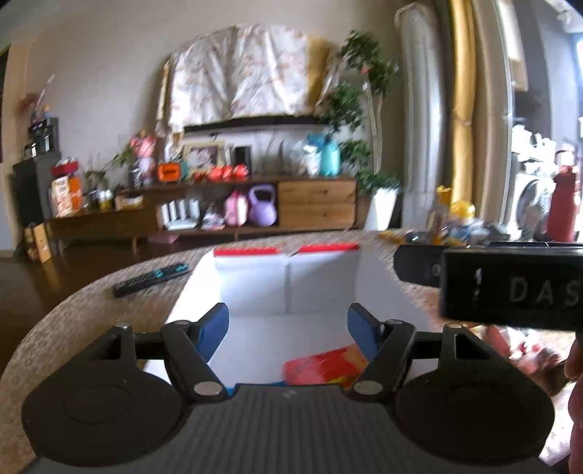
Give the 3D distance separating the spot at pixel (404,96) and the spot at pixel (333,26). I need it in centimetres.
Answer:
Approximately 73.1 cm.
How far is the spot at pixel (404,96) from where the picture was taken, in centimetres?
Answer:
Approximately 157.6 cm.
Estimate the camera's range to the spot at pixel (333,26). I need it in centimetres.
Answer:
Approximately 148.6 cm.
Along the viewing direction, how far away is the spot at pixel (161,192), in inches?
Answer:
Approximately 69.6 in.
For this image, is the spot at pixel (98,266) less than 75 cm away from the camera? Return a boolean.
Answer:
False
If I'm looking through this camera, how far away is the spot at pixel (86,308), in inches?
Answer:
Approximately 15.1 in.
